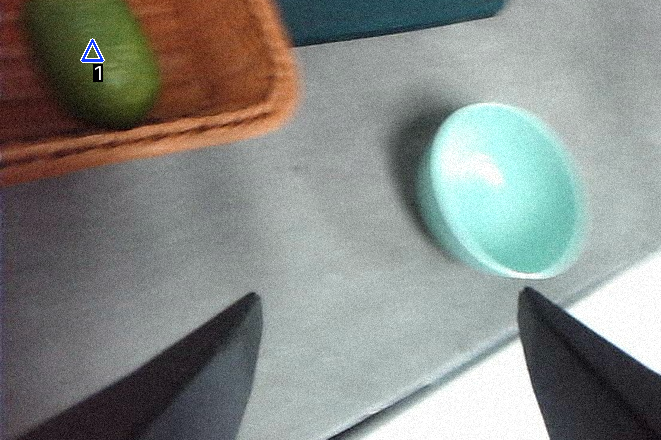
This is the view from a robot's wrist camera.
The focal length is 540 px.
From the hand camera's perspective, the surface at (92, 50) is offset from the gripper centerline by 3.6 cm up.
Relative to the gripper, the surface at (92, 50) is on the left.
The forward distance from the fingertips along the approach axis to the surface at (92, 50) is 15.4 cm.
